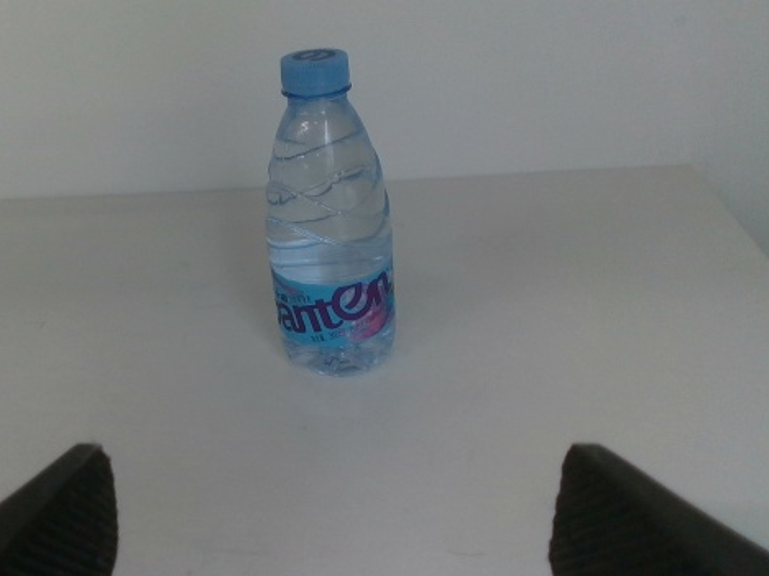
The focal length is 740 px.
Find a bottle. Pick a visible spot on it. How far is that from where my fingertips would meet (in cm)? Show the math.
Where the fingertips would meet: pixel (339, 493), depth ~ 11.9 cm
Bottle: pixel (327, 228), depth ~ 35.6 cm
Forward = object depth - fingertip depth = 35.6 - 11.9 = 23.7 cm
Right of the fingertips ~ 0.8 cm
Down from the fingertips ~ -6.4 cm
Distance = sqrt(forward**2 + right**2 + down**2) = sqrt(23.7**2 + 0.8**2 + (-6.4)**2) = 24.6 cm
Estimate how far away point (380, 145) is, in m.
0.62
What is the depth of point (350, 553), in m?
0.31
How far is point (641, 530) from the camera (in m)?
0.09
